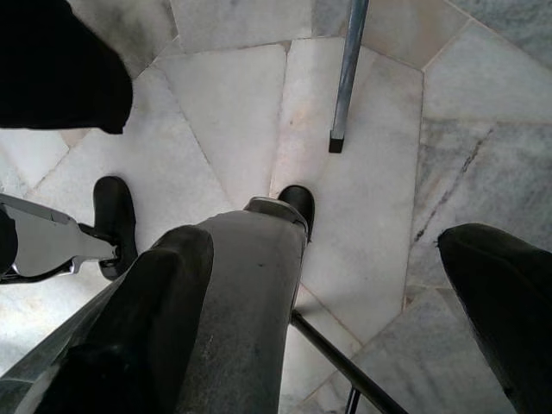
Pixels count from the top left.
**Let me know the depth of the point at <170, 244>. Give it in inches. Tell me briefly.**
Around 3.2 in.

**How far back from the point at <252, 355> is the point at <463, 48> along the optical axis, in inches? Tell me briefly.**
About 18.5 in further away.

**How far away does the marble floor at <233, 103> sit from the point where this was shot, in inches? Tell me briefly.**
24.2 in.

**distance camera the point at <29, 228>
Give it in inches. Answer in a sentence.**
It's roughly 14.8 in from the lens.

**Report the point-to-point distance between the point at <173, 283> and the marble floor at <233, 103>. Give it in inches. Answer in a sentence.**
I get 22.8 in.

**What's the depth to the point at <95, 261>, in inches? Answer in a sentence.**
Its depth is about 23.8 in.

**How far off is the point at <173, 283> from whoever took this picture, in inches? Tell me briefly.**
Somewhere near 2.8 in.

